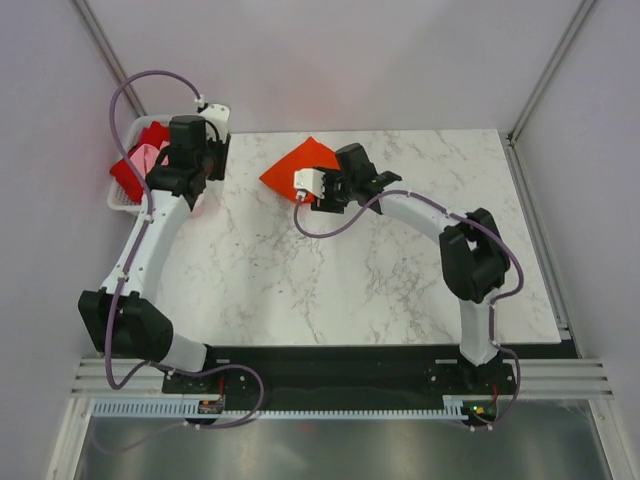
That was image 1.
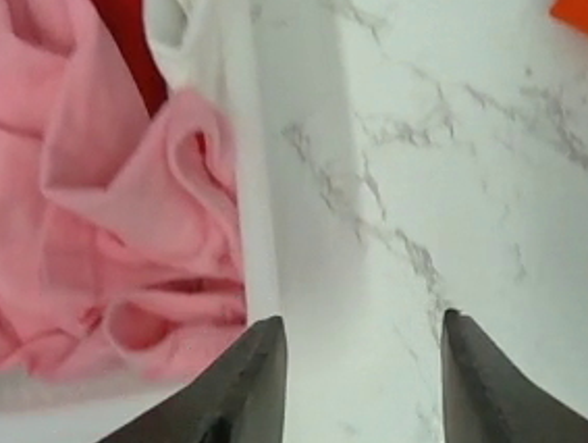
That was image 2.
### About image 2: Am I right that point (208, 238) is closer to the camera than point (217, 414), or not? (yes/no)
no

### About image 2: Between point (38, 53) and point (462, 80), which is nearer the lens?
point (38, 53)

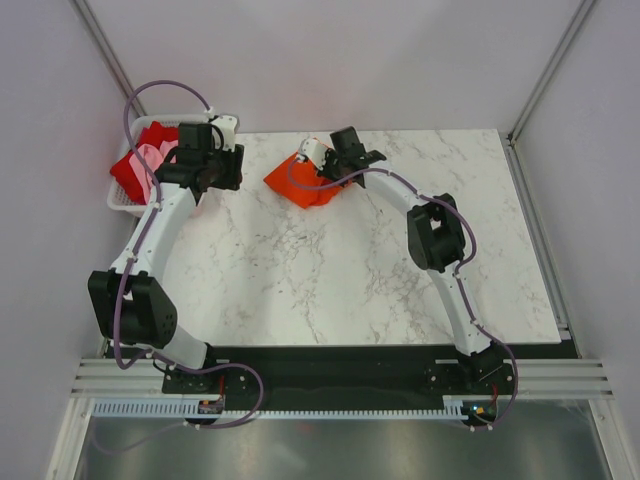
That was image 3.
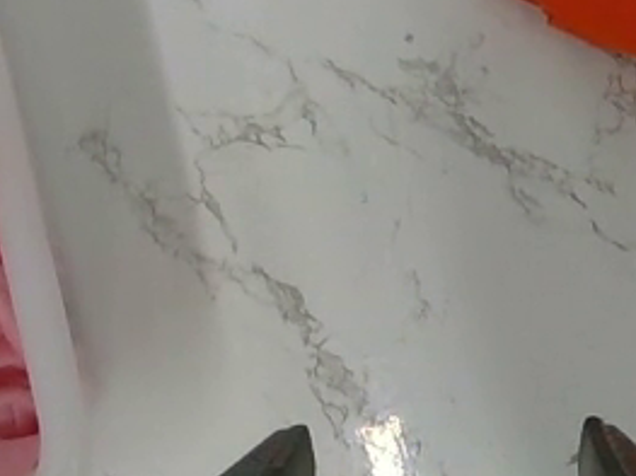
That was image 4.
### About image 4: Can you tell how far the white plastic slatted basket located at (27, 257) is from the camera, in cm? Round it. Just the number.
27

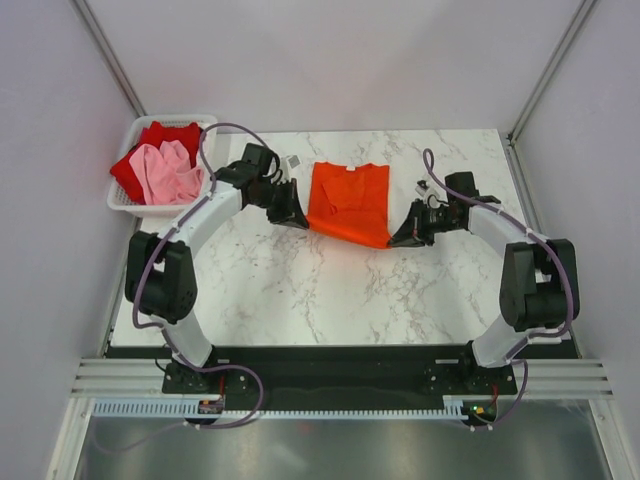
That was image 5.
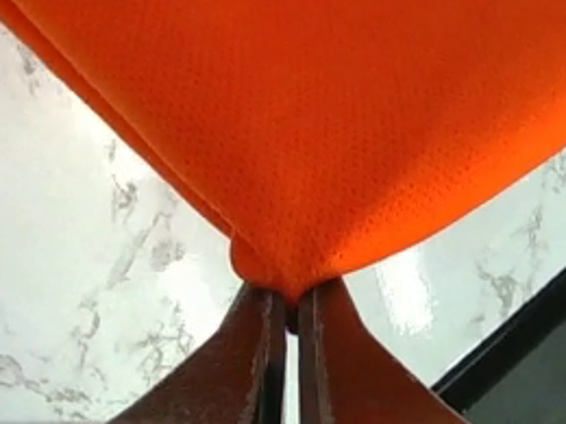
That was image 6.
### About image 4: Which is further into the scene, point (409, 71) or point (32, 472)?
point (409, 71)

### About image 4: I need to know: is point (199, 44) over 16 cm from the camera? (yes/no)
yes

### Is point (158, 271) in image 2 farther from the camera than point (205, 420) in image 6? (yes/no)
yes

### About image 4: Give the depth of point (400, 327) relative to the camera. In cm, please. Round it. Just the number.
36

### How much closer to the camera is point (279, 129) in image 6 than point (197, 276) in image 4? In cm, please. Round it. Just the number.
22

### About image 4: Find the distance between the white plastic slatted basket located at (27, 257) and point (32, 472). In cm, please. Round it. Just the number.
6

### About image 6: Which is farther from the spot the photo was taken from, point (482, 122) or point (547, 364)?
point (547, 364)

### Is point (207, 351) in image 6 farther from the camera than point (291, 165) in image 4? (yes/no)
no

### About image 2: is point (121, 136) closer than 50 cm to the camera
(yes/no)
yes

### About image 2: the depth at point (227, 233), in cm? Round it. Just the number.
34

